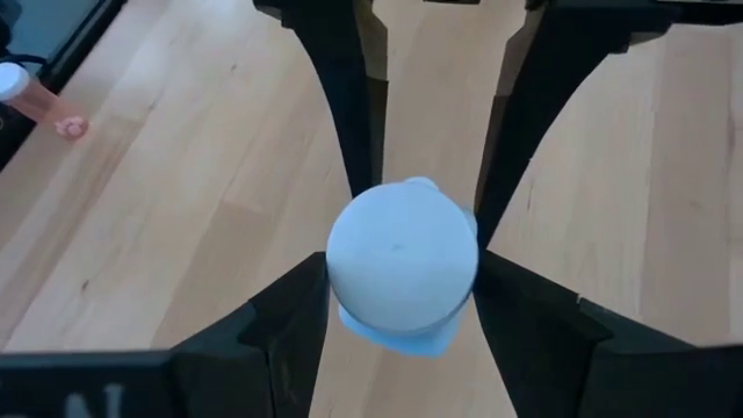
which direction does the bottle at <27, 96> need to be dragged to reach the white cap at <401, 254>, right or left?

right

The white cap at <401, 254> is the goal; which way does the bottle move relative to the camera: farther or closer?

closer

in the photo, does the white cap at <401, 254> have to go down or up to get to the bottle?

up

